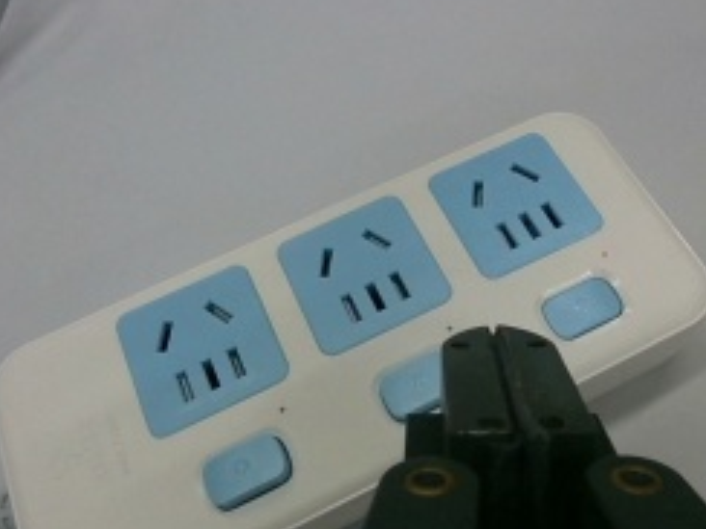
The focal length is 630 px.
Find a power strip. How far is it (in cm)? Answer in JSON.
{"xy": [198, 414], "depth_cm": 14.1}
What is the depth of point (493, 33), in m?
0.222
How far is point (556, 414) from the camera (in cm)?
8.4
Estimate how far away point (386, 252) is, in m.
0.154
